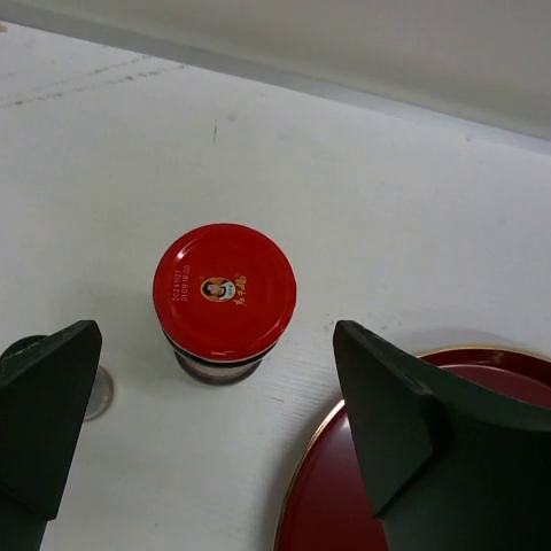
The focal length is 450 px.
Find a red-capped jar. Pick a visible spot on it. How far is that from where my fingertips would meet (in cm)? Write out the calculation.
Where the fingertips would meet: pixel (214, 332), depth ~ 14.9 cm
Red-capped jar: pixel (223, 280), depth ~ 20.5 cm
Ahead = object depth - fingertip depth = 20.5 - 14.9 = 5.6 cm
Right of the fingertips ~ 0.2 cm
Down from the fingertips ~ -1.7 cm
Distance = sqrt(ahead**2 + right**2 + down**2) = sqrt(5.6**2 + 0.2**2 + (-1.7)**2) = 5.9 cm
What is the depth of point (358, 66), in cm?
40.7
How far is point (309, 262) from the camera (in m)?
0.35
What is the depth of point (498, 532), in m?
0.07
